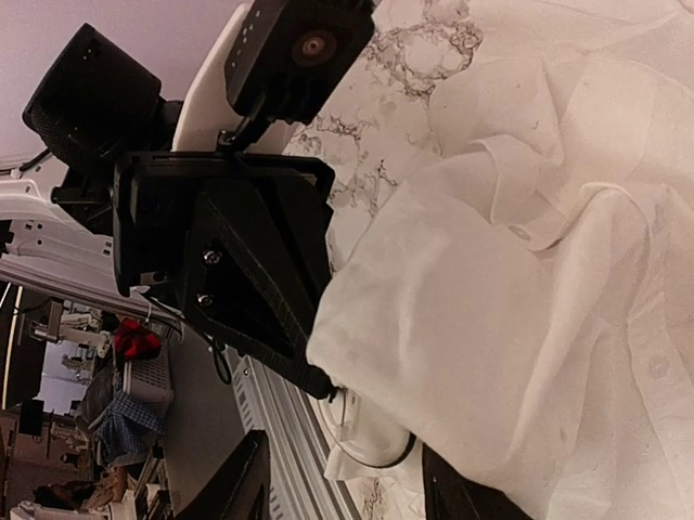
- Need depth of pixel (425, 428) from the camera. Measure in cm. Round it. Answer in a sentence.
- It's about 7 cm away.
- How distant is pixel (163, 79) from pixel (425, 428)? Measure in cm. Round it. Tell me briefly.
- Straight line: 62 cm.
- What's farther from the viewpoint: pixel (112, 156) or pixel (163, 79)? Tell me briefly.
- Probably pixel (163, 79).
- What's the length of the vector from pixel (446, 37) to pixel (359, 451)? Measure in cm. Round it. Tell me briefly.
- roughly 40 cm
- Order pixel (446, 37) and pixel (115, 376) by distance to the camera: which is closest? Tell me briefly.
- Looks like pixel (446, 37).
